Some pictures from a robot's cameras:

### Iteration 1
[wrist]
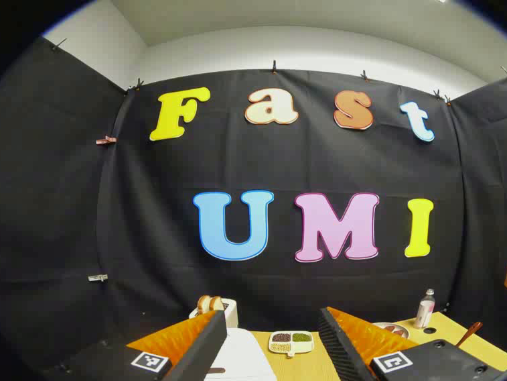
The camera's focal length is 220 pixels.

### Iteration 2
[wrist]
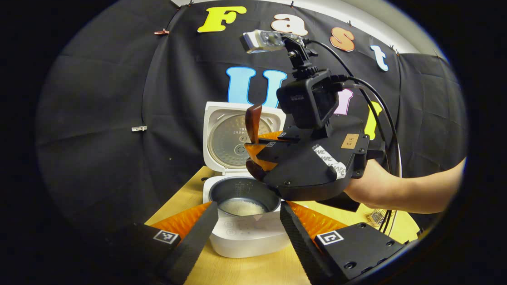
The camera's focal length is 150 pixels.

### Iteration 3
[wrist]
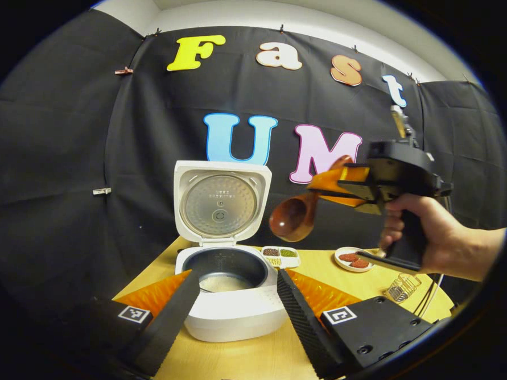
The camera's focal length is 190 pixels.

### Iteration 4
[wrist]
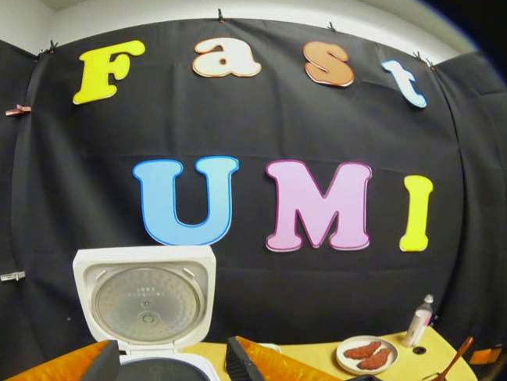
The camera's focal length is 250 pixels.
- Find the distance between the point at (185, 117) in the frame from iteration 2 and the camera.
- The camera is 755 mm from the point at (185, 117) in the frame from iteration 2.
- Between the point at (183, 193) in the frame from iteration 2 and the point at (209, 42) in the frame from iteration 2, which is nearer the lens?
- Should be the point at (183, 193) in the frame from iteration 2.
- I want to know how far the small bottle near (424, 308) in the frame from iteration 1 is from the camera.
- 481 mm, roughly.
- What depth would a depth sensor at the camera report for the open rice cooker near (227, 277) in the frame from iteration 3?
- Roughly 466 mm from the viewpoint.
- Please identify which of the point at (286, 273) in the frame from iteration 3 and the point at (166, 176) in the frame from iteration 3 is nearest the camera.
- That would be the point at (286, 273) in the frame from iteration 3.
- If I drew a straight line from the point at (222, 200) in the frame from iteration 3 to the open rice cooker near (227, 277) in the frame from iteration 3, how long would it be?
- approx 259 mm
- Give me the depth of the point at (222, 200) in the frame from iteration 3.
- About 445 mm from the camera.
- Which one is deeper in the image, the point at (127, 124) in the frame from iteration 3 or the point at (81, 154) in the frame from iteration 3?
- The point at (127, 124) in the frame from iteration 3 is deeper.
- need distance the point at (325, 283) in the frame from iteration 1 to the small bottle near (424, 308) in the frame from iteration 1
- I get 440 mm.
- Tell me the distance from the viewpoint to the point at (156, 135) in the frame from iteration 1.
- It's about 918 mm away.
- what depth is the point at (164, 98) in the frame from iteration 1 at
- Maybe 958 mm.
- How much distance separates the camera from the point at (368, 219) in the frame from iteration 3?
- It's about 797 mm away.
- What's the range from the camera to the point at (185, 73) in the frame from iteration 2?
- That's 678 mm.
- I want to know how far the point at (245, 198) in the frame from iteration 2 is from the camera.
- Roughly 483 mm.
